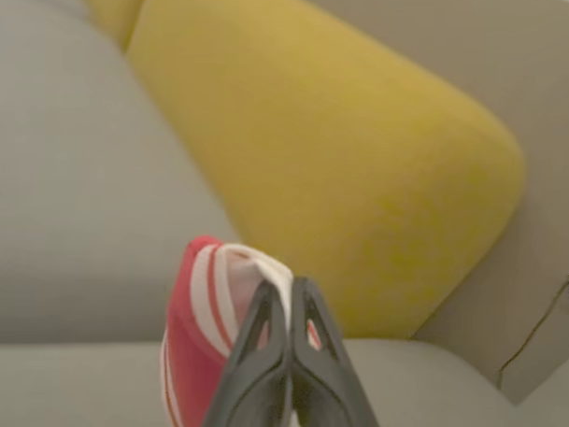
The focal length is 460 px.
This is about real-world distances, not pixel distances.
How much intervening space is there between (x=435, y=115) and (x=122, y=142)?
49.5 cm

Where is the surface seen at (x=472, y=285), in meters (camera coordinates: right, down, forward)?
(0.320, 0.123, 0.771)

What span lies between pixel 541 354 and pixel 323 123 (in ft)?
1.71

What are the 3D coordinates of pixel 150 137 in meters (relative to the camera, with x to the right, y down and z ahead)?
(-0.247, -0.139, 0.858)

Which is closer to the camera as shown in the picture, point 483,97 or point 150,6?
point 483,97

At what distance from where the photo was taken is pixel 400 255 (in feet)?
2.10

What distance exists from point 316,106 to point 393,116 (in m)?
0.12

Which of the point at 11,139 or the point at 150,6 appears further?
the point at 150,6

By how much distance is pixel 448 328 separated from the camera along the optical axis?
786 millimetres

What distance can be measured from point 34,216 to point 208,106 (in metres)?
0.43

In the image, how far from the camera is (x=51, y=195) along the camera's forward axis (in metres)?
0.55

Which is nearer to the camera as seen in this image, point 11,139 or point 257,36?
point 11,139

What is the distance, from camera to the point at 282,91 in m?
0.73

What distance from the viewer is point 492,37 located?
830 millimetres

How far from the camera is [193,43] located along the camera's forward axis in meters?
0.95

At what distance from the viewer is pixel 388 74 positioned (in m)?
0.67

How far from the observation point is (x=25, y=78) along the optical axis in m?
0.78
